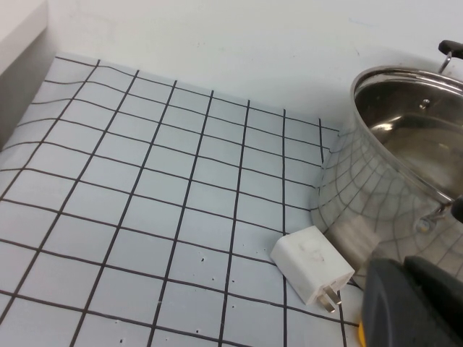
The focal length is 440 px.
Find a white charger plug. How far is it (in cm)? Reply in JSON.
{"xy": [314, 267], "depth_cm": 42.1}
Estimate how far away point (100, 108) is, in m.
0.56
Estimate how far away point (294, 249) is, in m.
0.43
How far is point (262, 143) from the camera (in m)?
0.62
